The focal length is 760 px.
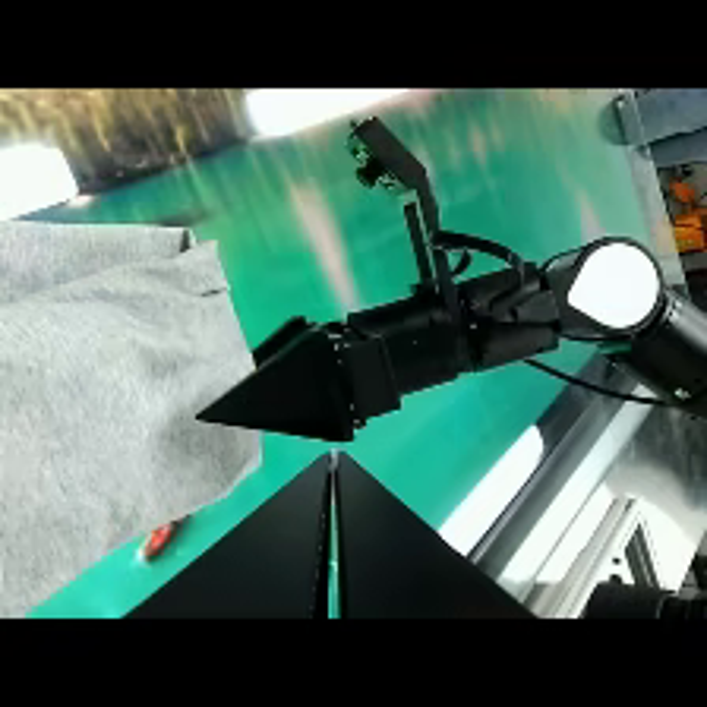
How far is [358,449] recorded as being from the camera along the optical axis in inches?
23.99

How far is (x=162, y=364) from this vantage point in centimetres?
41.6

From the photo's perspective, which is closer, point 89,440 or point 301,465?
point 89,440

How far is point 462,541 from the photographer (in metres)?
0.698

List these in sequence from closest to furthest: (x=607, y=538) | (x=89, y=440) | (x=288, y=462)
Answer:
(x=89, y=440) < (x=288, y=462) < (x=607, y=538)

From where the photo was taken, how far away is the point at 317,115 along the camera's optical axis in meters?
0.603

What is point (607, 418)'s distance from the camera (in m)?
0.900

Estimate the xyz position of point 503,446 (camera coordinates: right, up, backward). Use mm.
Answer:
(173, -81, -757)

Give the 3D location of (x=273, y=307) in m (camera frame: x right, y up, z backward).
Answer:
(-0.041, 0.042, -0.555)

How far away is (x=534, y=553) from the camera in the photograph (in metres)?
0.740

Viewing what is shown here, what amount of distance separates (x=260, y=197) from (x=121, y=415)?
8.84 inches

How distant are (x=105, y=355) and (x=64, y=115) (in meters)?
0.161

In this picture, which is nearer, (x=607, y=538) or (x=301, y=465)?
(x=301, y=465)

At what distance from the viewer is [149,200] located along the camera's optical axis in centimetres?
48.8

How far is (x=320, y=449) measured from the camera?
22.73 inches

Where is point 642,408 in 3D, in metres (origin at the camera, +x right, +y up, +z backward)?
(0.396, -0.055, -0.959)

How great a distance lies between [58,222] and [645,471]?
79.7cm

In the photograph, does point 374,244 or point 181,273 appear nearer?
point 181,273

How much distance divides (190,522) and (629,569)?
0.606m

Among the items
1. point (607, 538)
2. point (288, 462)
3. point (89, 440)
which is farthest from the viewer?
point (607, 538)

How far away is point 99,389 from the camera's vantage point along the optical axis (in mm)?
389

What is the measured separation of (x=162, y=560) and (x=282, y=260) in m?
0.231
